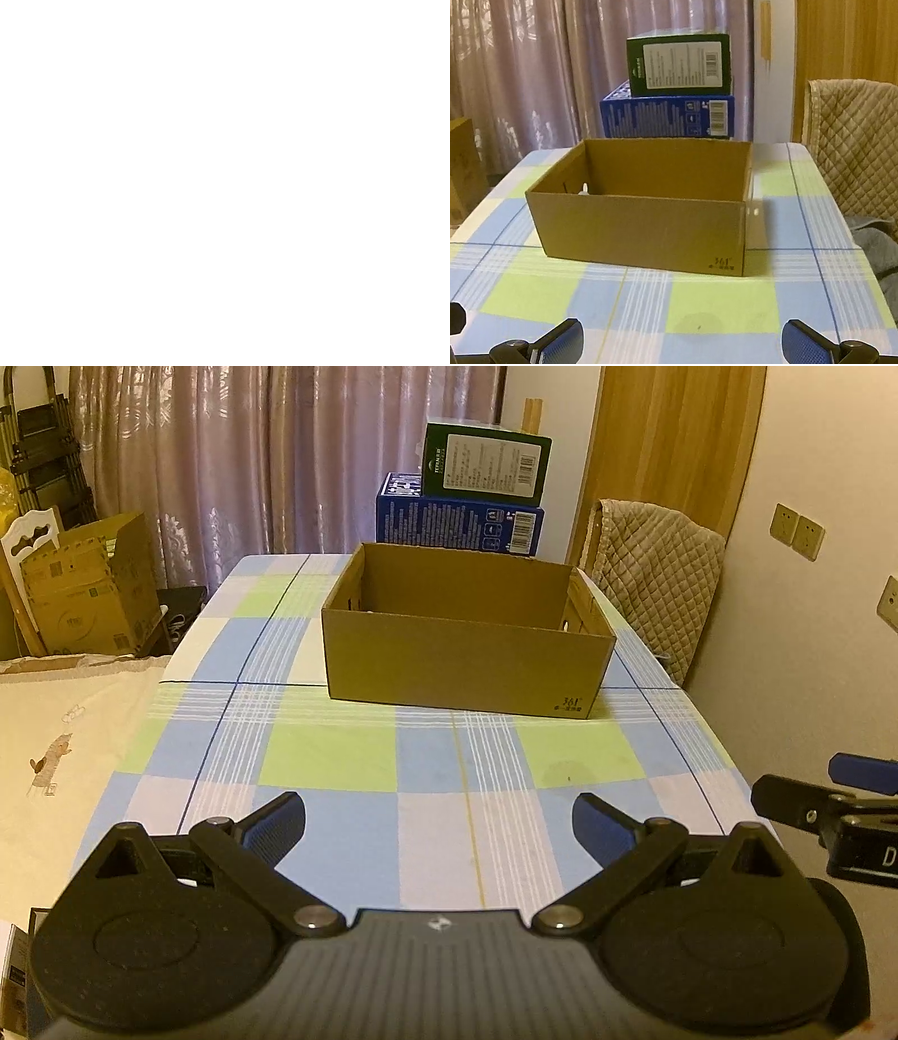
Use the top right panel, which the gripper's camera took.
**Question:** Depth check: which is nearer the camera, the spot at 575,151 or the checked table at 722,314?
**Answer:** the checked table at 722,314

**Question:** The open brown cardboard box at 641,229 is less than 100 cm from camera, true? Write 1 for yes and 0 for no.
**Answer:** 1

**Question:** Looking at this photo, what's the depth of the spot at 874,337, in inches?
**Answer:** approx. 14.6 in

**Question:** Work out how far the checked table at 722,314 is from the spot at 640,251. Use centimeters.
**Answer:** approx. 15.6 cm

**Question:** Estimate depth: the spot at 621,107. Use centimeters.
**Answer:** approx. 73.8 cm

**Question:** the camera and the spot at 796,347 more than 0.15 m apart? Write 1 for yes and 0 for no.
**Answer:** 0

